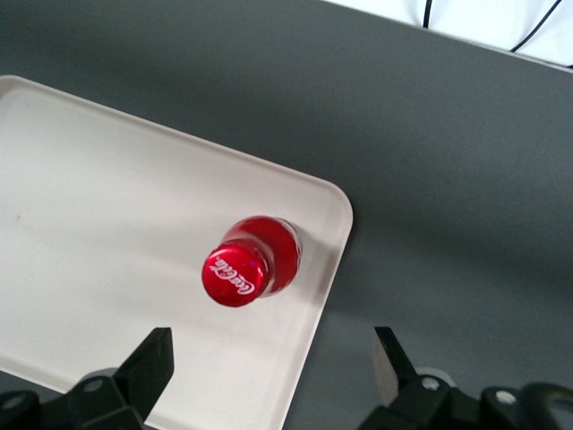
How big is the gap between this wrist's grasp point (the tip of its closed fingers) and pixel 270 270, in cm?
3.2

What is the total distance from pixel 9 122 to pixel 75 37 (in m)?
0.107

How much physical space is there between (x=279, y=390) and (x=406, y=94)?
1.008 feet

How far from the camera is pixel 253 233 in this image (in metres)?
0.195

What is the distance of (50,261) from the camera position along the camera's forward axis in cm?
33.5

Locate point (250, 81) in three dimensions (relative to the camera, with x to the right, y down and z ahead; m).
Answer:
(-0.039, -0.131, 0.335)

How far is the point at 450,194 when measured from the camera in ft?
1.072

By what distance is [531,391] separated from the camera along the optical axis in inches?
4.31

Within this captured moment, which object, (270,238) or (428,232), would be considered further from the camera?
(428,232)

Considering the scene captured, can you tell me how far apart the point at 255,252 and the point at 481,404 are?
0.323 ft

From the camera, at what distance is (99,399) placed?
0.093 meters

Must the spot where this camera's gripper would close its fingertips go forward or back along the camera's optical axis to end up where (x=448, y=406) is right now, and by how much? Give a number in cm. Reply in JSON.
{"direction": "back", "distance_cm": 6.8}

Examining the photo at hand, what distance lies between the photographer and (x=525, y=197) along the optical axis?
1.067 ft

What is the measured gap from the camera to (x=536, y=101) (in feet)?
1.074

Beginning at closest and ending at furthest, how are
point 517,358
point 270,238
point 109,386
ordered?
point 109,386 < point 270,238 < point 517,358

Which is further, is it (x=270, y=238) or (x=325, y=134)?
(x=325, y=134)

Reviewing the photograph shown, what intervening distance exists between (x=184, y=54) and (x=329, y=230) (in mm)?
224

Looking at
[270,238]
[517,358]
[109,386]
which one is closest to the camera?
[109,386]

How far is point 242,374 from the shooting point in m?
0.326

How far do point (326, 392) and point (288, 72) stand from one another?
0.309 meters

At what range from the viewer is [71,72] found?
0.340 metres

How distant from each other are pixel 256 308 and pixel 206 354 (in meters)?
0.065

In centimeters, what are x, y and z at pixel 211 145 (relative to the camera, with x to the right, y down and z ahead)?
(-7.6, -6.8, 33.3)

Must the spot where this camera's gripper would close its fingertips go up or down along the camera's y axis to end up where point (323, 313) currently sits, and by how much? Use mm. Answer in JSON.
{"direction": "down", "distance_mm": 40}

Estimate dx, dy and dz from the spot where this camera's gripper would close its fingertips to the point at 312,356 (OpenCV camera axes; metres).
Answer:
(0.030, 0.081, 0.171)

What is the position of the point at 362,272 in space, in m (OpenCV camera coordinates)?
(0.068, 0.054, 0.327)
